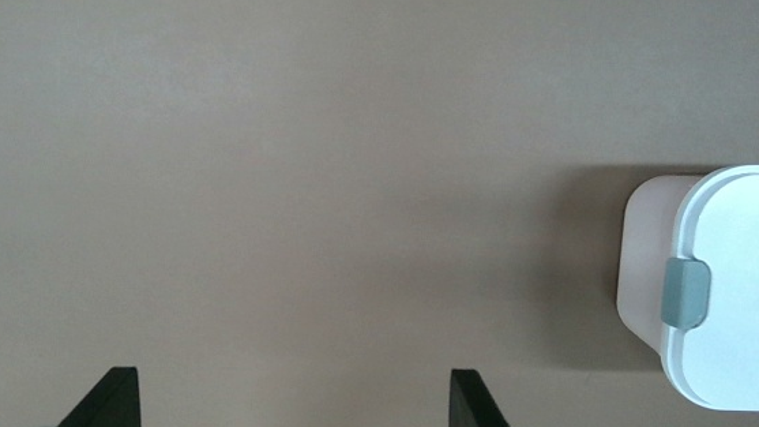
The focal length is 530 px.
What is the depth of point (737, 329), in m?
0.495
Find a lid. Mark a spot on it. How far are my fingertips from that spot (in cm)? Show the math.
Where the fingertips would meet: pixel (294, 398), depth ≈ 16.4 cm
Lid: pixel (711, 273), depth ≈ 48.3 cm
Forward = object depth - fingertip depth = 48.3 - 16.4 = 31.9 cm
Right of the fingertips ≈ 36.6 cm
Down from the fingertips ≈ 0.7 cm
Straight-line distance = √(forward² + right² + down²) = √(31.9² + 36.6² + 0.7²) = 48.6 cm
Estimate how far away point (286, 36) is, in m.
0.601
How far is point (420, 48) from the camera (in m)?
0.604
